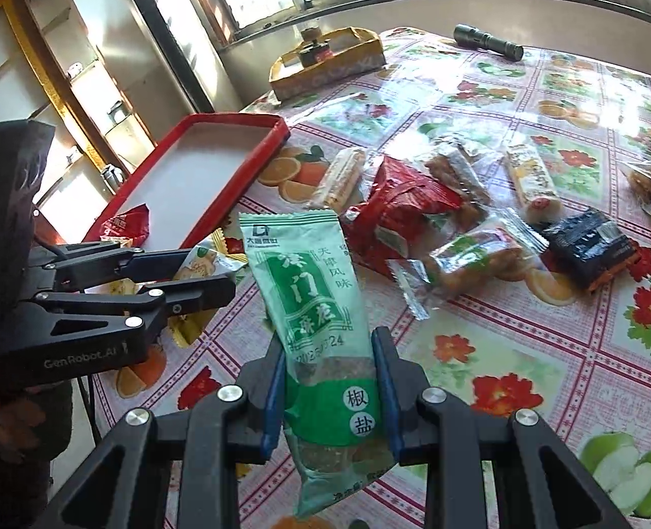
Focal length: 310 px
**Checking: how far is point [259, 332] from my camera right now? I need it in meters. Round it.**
roughly 0.22 m

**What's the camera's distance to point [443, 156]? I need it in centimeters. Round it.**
roughly 24 cm

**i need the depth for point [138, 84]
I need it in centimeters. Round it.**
roughly 156 cm

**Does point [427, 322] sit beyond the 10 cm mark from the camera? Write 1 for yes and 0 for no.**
1

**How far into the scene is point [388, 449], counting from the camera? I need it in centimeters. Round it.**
roughly 9 cm

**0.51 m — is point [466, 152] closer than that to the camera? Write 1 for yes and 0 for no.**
1

